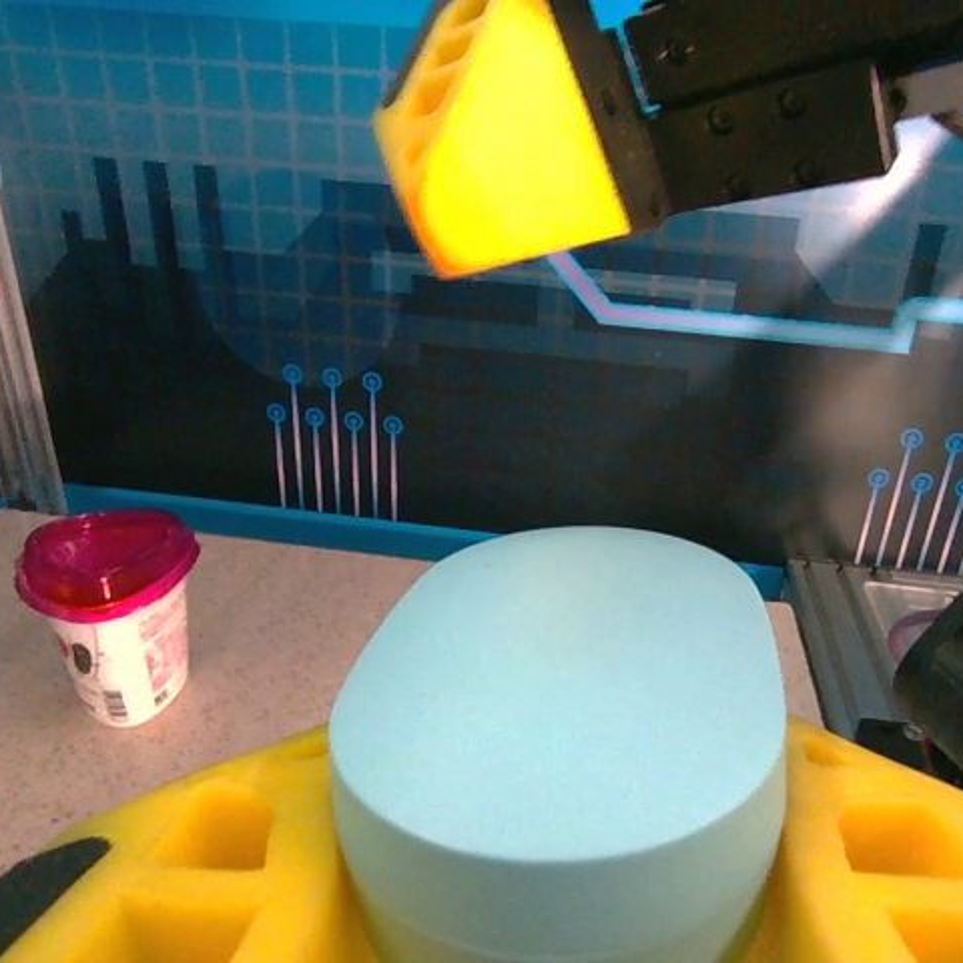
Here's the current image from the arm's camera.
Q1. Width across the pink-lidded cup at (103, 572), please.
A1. 3.1 inches

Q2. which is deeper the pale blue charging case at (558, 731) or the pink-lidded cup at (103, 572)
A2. the pink-lidded cup

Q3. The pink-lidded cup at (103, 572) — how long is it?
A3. 4.8 inches

